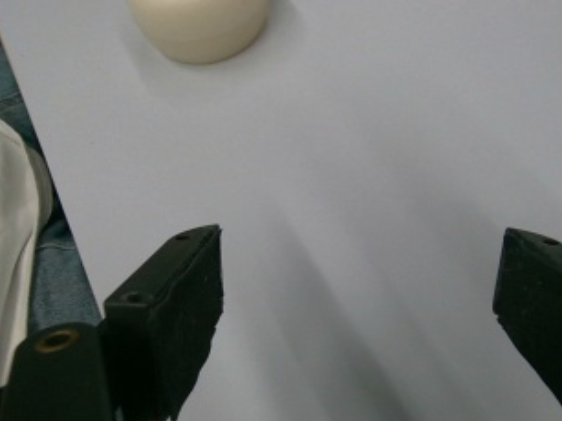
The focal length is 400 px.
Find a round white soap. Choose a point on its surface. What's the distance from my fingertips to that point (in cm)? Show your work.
Where the fingertips would meet: at (351, 242), depth ≈ 11.2 cm
Round white soap: at (200, 32), depth ≈ 18.0 cm
Forward = object depth − fingertip depth = 18.0 − 11.2 = 6.8 cm
Right of the fingertips ≈ -6.3 cm
Down from the fingertips ≈ -9.2 cm
Distance = √(forward² + right² + down²) = √(6.8² + (-6.3)² + (-9.2)²) = 13.1 cm
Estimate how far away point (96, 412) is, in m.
0.049
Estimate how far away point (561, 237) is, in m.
0.139
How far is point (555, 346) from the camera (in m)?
0.077
